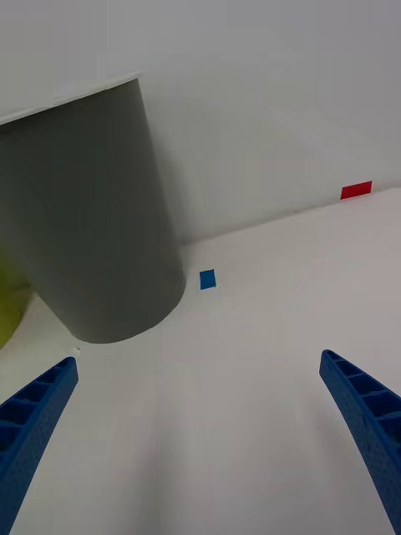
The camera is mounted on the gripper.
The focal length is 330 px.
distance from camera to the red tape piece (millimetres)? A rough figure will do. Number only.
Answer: 480
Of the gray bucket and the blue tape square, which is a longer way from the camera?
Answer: blue tape square
